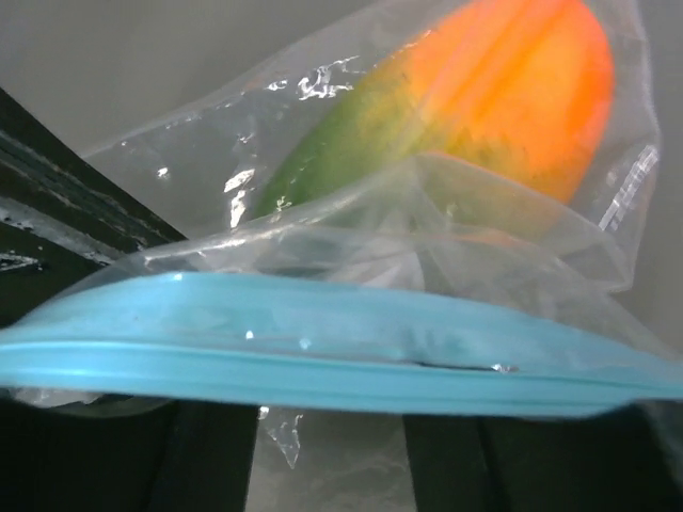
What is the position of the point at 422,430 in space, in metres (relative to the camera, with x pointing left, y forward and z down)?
(-0.017, 0.088, 0.036)

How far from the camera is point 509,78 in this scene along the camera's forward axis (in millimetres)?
129

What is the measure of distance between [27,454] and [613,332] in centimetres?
15.8

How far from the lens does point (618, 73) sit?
0.501ft

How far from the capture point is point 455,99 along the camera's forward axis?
0.419 ft

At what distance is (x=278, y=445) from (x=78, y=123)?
0.577ft

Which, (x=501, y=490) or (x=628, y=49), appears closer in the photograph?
(x=501, y=490)

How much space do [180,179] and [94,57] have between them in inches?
3.37

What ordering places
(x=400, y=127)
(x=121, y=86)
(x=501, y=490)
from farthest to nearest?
(x=121, y=86)
(x=400, y=127)
(x=501, y=490)

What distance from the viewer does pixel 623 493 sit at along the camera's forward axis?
33mm

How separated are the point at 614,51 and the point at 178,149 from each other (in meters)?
0.180

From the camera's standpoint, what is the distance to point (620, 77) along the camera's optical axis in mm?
152

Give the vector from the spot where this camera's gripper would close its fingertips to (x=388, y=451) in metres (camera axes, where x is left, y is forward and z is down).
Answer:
(-0.021, 0.001, 0.049)

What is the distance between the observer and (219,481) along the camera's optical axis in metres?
0.075

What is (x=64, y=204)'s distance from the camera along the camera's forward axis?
0.069m

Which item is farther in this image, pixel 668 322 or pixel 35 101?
pixel 35 101

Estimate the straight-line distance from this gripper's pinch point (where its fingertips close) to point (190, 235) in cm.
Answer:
7.4

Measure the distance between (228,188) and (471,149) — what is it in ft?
0.336

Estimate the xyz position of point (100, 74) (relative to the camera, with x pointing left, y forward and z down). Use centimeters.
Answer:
(11.8, 20.2, -9.1)

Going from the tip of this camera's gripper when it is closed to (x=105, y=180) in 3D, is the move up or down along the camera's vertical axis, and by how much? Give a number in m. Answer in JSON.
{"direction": "up", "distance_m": 0.035}

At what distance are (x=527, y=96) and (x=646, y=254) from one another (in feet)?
0.231

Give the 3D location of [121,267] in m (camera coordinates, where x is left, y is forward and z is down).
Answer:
(0.039, 0.074, 0.001)

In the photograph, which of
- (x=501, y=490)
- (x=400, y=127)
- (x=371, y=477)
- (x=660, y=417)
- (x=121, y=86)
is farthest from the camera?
(x=121, y=86)

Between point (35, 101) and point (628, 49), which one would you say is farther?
point (35, 101)

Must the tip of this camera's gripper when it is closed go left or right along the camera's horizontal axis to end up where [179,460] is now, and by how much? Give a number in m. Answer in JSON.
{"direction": "left", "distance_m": 0.018}

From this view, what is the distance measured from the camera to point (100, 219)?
0.074m

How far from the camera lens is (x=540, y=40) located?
131 millimetres
